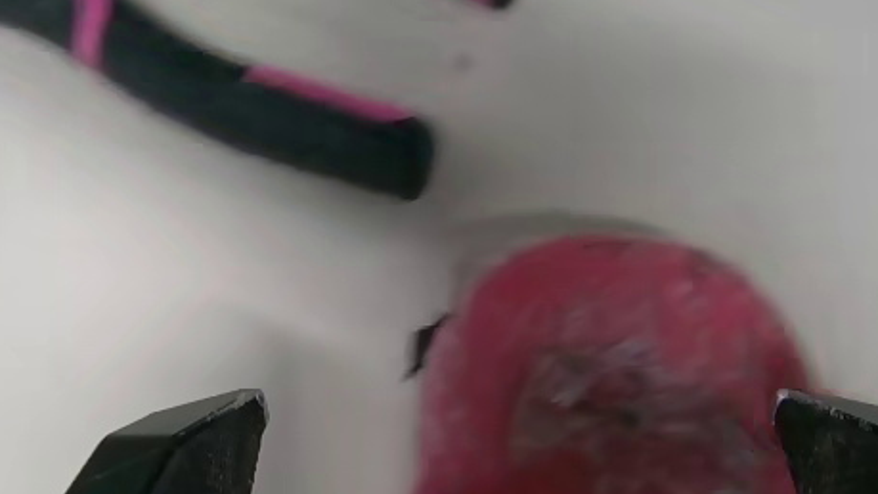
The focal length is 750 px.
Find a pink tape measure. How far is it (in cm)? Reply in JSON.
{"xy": [603, 433], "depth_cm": 9.9}
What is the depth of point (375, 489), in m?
0.111
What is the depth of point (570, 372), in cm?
10.0
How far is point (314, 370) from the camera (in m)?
0.116
